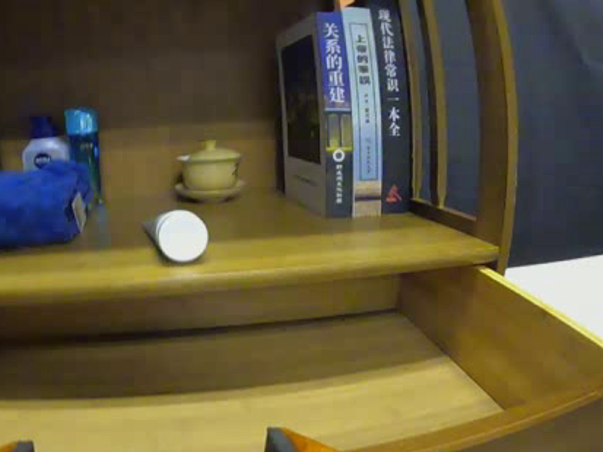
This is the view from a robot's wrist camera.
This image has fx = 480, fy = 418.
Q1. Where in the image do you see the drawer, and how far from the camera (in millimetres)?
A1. column 193, row 420, 343mm

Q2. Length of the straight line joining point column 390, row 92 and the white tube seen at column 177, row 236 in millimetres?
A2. approx. 309mm

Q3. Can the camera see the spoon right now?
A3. no

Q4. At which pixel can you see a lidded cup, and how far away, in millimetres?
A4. column 209, row 166, 573mm

